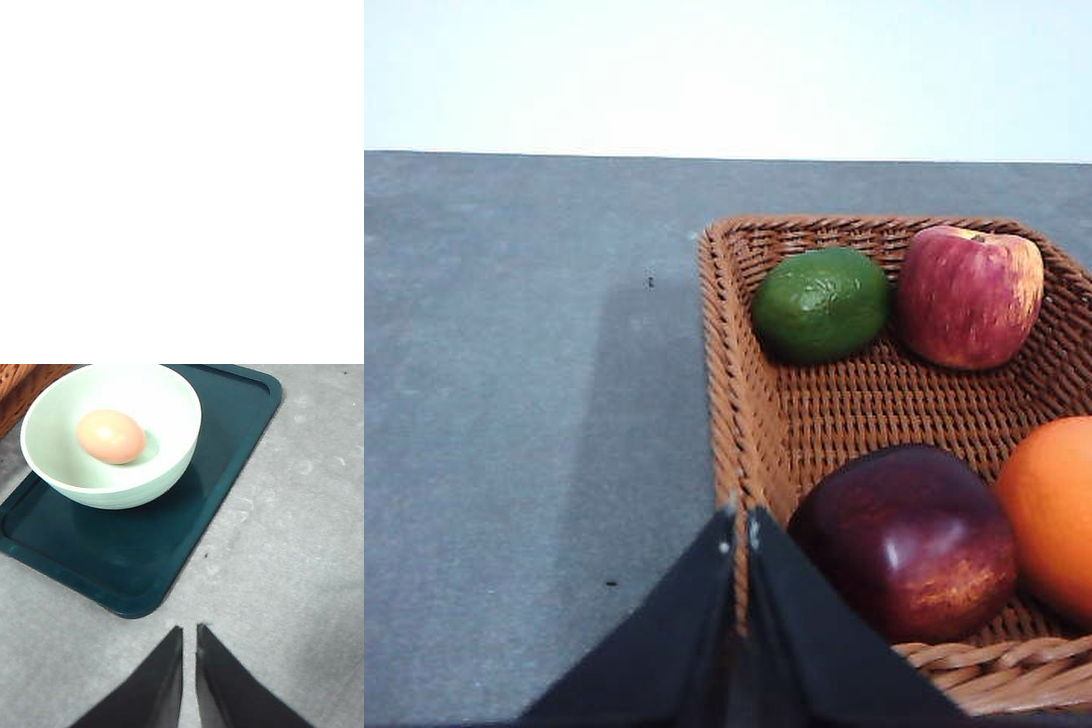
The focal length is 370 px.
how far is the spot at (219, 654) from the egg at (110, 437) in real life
approximately 0.230 metres
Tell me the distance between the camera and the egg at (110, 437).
approximately 0.291 metres
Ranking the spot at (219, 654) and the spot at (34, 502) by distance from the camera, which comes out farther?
the spot at (34, 502)
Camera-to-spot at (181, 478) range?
approximately 0.322 metres
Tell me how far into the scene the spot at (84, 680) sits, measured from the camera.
approximately 0.253 metres
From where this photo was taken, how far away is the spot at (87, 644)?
approximately 0.264 metres
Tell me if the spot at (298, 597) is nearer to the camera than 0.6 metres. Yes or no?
yes
